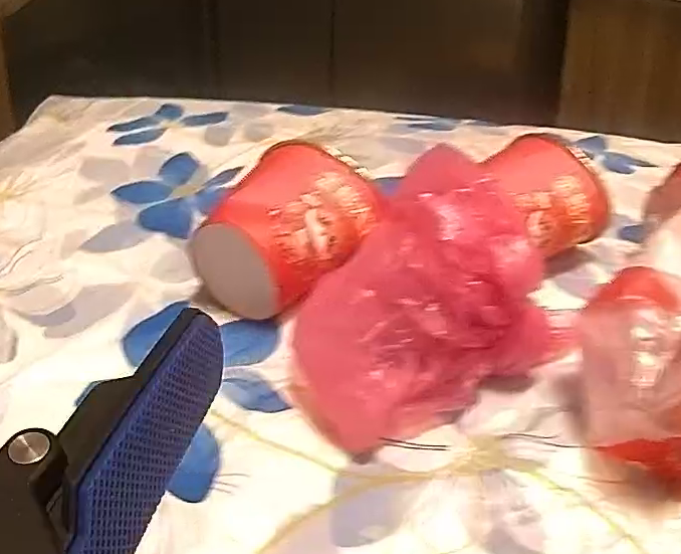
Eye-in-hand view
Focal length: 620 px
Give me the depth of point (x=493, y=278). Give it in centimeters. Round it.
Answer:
It's roughly 22 centimeters from the lens.
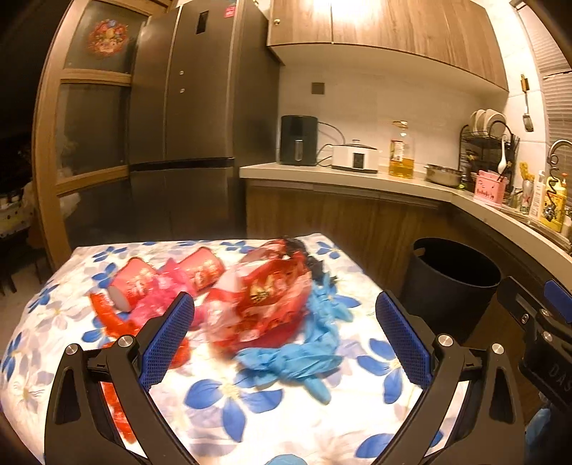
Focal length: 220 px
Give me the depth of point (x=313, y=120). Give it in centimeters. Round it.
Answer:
It's roughly 117 centimeters from the lens.
